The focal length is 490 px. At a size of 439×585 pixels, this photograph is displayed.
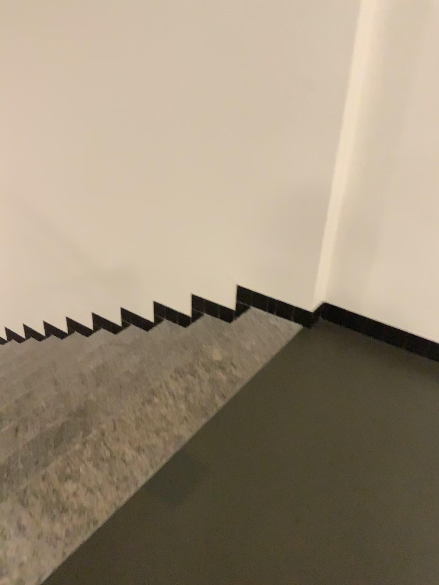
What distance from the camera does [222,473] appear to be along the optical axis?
1.63 metres

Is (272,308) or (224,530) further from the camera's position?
(272,308)

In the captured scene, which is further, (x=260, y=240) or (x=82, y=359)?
(x=82, y=359)

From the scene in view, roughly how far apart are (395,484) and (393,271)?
934mm

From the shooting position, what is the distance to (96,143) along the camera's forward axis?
2.80 metres

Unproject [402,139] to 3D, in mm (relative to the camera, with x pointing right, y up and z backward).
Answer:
(730, 583, -1937)

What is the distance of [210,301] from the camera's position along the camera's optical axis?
2758 millimetres

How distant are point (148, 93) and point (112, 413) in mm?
1554

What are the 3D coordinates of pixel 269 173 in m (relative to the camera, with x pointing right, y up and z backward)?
(0.23, 0.51, -2.22)

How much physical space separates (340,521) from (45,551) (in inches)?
34.2

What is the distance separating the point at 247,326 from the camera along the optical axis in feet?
7.93

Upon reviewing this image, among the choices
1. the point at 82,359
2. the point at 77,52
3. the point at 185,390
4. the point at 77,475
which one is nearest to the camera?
the point at 77,475

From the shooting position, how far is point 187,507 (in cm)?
151

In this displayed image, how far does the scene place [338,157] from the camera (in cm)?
212

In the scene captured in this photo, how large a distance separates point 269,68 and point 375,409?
145 cm

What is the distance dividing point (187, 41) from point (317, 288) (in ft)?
4.23

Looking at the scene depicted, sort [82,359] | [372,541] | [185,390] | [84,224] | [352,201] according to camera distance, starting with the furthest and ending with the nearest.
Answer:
[84,224], [82,359], [352,201], [185,390], [372,541]

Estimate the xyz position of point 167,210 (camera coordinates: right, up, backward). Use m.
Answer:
(-0.28, 0.42, -2.68)

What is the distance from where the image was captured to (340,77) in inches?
74.8

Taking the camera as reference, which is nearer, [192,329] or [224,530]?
[224,530]

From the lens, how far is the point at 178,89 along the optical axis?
7.62 feet

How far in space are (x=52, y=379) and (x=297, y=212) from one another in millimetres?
1609

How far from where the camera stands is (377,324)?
7.63 feet
